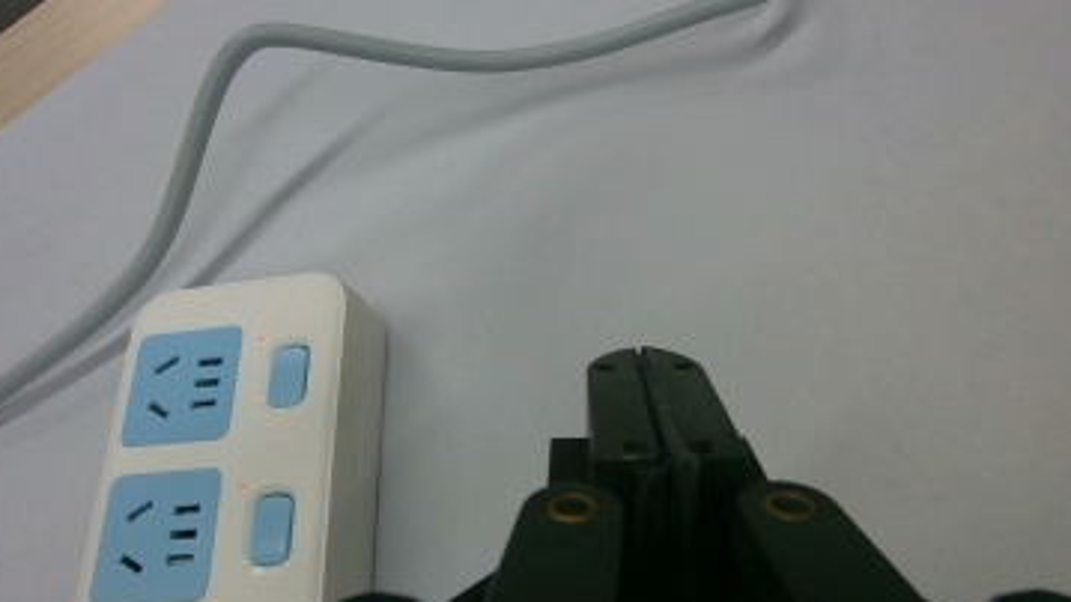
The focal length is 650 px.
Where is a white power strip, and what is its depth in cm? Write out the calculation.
Pixel: (234, 481)
Opposite edges: (103, 477), (373, 529)
Size in pixels = √((373 - 103)² + (529 - 477)²) = 275 px
True size ≈ 7.6 cm
Depth = focal length · true size / size in pixels = 650 · 7.6 / 275 = 18.0 cm
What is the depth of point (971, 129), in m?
0.206
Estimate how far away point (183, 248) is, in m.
0.241
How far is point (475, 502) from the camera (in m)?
0.190
